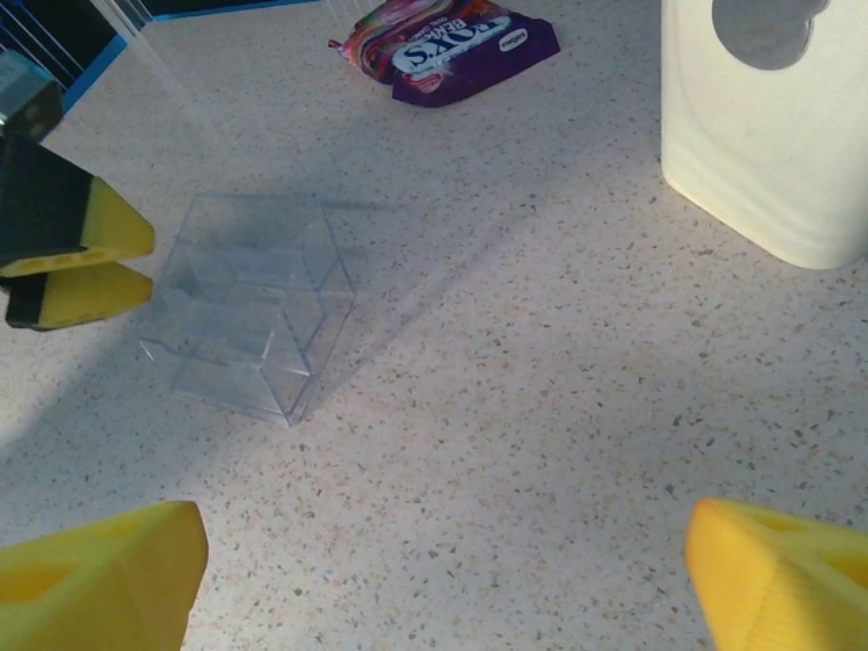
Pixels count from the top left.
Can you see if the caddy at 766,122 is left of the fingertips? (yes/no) No
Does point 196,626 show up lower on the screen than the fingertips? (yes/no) Yes
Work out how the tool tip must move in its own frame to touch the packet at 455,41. Right 1.1 centimetres, up 9.1 centimetres, forward 36.8 centimetres
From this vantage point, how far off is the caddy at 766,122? 21.8 centimetres
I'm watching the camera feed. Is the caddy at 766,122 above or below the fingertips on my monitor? Above
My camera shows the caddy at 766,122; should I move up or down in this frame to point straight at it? Up
